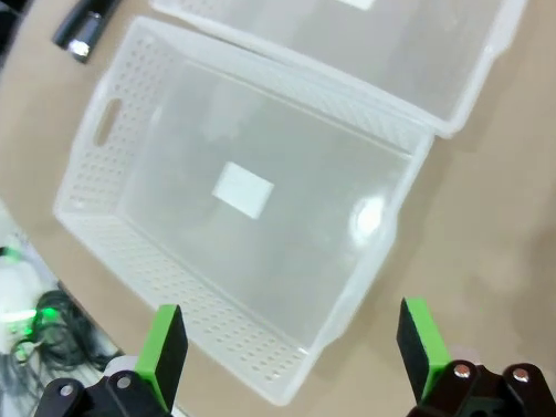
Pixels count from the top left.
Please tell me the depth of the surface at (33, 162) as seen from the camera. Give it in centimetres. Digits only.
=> 51.0
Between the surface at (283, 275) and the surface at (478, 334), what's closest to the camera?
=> surface at (478, 334)
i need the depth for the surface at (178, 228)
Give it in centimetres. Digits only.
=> 38.7
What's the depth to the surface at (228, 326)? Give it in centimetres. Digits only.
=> 32.3
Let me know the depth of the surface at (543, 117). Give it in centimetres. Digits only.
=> 25.9
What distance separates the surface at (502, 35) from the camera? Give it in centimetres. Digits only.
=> 20.7
